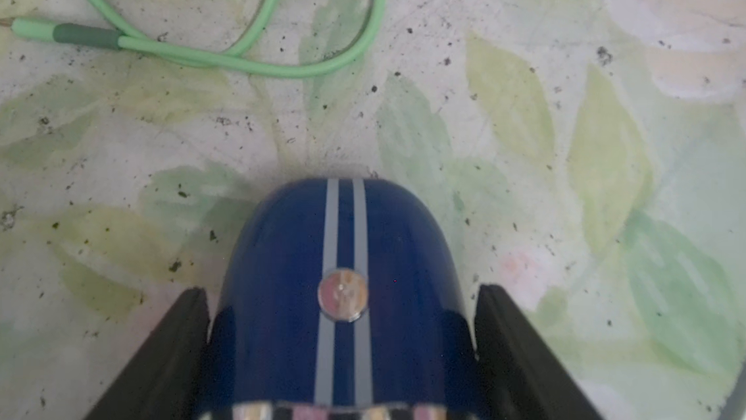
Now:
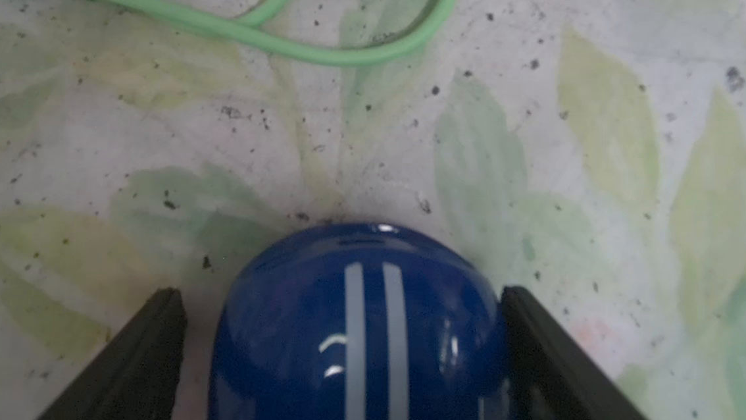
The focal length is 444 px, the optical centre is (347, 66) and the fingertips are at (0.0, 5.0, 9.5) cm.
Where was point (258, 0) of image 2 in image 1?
[238, 37]
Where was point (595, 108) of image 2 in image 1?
[498, 89]
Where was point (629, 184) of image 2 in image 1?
[532, 144]
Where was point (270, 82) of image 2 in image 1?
[251, 96]
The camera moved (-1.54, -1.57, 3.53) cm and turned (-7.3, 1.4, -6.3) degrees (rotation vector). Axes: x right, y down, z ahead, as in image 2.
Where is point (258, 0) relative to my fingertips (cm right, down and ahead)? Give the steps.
Match in image 1: (238, 37)
Lens distortion: small
With the camera's turn undone = (238, 37) rotated by (7.3, -1.4, 6.3) degrees = (231, -34)
Disparity in y = -34 - 0 = -34 px
Pixels from centre = -34 - 66 = -100 px
Depth = (focal length × move down - pixels from centre × move ahead) / disparity = (444 × (-1.57) - (-100) × 3.53) / (-34) = (-697.08 - (-353)) / (-34) = -344.08 / (-34) = 10.1 cm
Right of the camera = (x - centre x) × depth / focal length = (258 - 347) × 10.1 / 444 = -2.0 cm
Down from the camera = (y - centre y) × depth / focal length = (0 - 66) × 10.1 / 444 = -1.5 cm
Offset = (right, down, depth) - fingertips = (-2.0, -1.5, 10.1) - (0.0, 5.0, 9.5) = (-2.0, -6.5, 0.6) cm
Is that point where the fingertips would close? no
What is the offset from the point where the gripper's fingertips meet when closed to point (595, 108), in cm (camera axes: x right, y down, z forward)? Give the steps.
Match in image 1: (498, 89)
Lens distortion: small
With the camera's turn undone = (498, 89) rotated by (7.3, -1.4, 6.3) degrees = (486, 48)
Disparity in x = 486 - 595 = -109 px
Pixels from centre = 486 - 347 = 139 px
Depth = (focal length × move right - pixels from centre × move ahead) / disparity = (444 × (-1.54) - 139 × 3.53) / (-109) = (-683.76 - 490.67) / (-109) = -1174.43 / (-109) = 10.8 cm
Right of the camera = (x - centre x) × depth / focal length = (595 - 347) × 10.8 / 444 = 6.0 cm
Down from the camera = (y - centre y) × depth / focal length = (108 - 66) × 10.8 / 444 = 1.0 cm
Offset = (right, down, depth) - fingertips = (6.0, 1.0, 10.8) - (0.0, 5.0, 9.5) = (6.0, -4.0, 1.3) cm
Is that point where the fingertips would close? no
